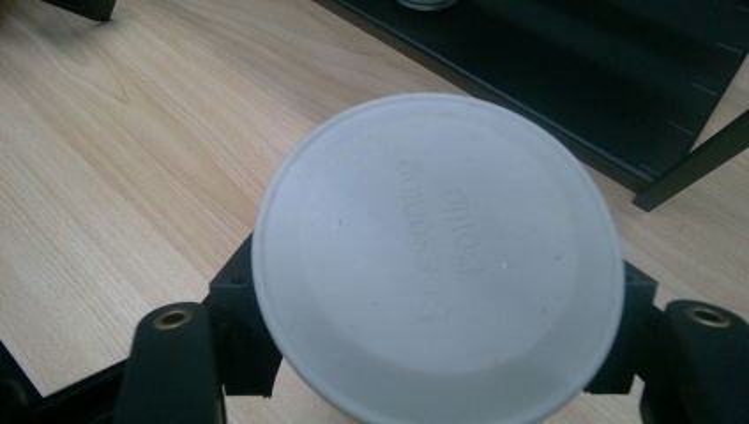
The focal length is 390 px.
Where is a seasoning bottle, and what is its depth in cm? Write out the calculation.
Pixel: (437, 257)
Opposite edges: (253, 258), (620, 258)
Span in the image = 620 - 253 = 367 px
Real span ≈ 6.8 cm
Depth = focal length × real span / span in the image = 390 × 6.8 / 367 = 7.2 cm
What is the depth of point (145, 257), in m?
0.208
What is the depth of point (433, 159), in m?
0.079
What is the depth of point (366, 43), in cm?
27.9
